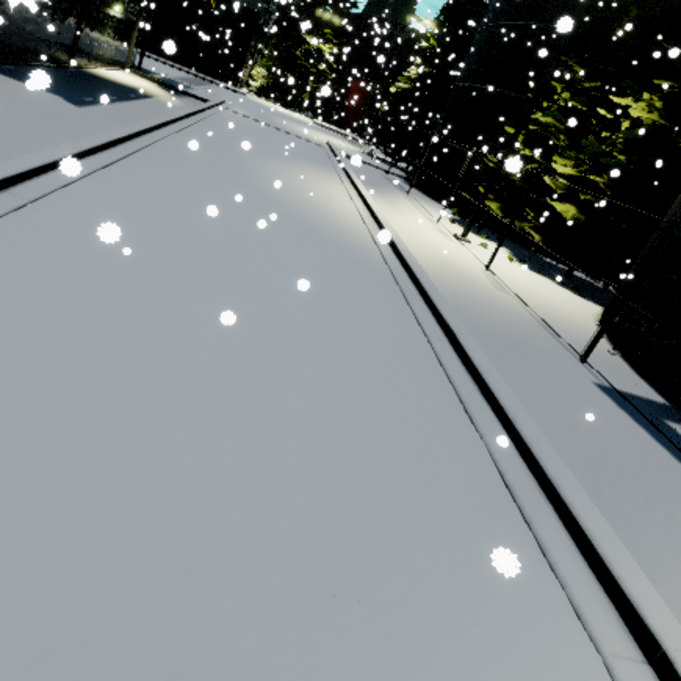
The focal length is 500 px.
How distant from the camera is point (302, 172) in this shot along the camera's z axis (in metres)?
18.8

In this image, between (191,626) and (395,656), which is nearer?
(191,626)

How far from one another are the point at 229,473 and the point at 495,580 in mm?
2339

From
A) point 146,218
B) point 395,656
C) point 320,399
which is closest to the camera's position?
point 395,656

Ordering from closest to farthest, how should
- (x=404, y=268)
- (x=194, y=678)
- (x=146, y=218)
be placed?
(x=194, y=678) < (x=146, y=218) < (x=404, y=268)

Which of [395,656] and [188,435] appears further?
[188,435]

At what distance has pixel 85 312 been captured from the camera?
5.18 meters

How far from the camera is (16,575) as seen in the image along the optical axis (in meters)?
2.84

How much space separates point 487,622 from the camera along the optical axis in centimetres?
406

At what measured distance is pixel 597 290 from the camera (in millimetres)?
20283

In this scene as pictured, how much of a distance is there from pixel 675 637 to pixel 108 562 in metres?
4.22

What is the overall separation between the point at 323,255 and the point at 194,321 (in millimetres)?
4878

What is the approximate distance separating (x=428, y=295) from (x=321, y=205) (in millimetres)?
6133

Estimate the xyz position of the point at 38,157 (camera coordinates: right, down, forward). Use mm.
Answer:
(-5088, -3076, 7768)

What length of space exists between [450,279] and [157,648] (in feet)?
37.1

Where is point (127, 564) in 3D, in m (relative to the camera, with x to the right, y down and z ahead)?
(-1.31, 1.35, 3.18)

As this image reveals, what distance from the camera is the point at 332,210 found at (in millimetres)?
14775

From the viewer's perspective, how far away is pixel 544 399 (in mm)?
8486

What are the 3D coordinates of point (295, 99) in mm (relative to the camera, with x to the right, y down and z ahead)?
(-4984, -26549, 52027)

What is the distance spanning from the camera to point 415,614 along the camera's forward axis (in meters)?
3.82

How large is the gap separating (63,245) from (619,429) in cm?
862

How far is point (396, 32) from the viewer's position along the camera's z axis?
48.3 m

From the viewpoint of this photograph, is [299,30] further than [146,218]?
Yes
